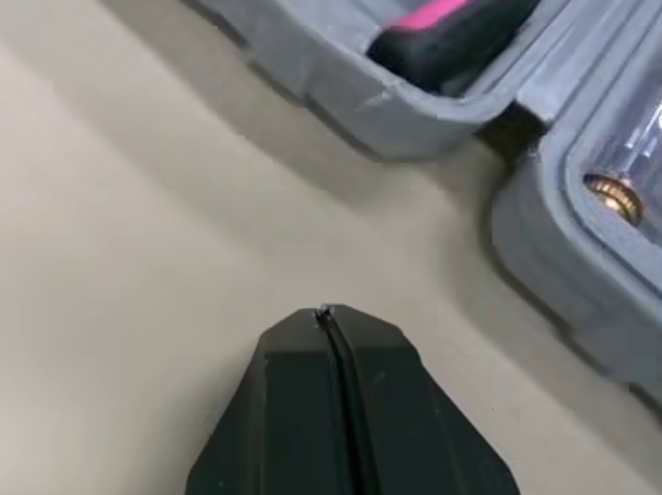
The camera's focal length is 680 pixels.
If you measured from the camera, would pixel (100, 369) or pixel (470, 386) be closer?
Pixel (100, 369).
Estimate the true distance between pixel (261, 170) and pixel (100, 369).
About 0.043 m.
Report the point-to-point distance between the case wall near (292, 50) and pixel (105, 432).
About 0.065 m.
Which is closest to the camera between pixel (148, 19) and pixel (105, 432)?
Pixel (105, 432).
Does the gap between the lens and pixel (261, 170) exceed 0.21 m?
No.
